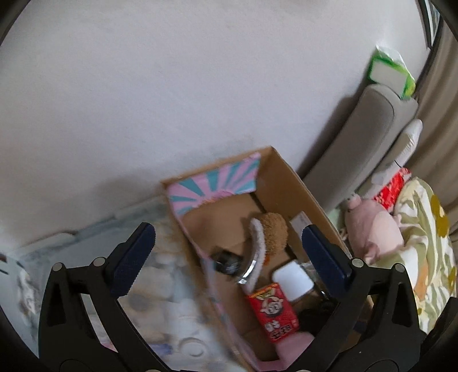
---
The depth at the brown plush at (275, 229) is twenty-five centimetres.
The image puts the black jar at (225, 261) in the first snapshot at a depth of twenty-four centimetres.
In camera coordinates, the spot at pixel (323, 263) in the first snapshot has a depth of eight centimetres.
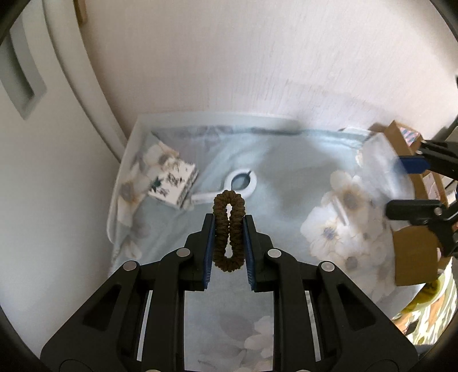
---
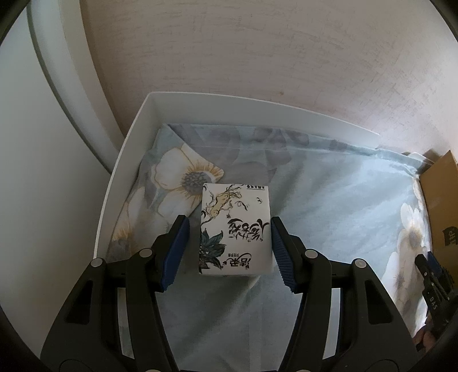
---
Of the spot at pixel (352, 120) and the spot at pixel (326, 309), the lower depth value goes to the spot at pixel (326, 309).
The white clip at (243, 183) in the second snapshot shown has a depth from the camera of twenty-nine centimetres.
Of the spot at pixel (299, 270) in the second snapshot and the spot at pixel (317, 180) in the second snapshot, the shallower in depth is the spot at pixel (299, 270) in the second snapshot.
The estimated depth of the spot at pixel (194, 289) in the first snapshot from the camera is twenty-four centimetres.
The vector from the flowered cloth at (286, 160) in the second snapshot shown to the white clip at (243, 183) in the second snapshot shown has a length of nine centimetres.
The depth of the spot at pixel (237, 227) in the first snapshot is twenty-nine centimetres.
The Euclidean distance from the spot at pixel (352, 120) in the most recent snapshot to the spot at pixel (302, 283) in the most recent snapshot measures thirty-two centimetres.
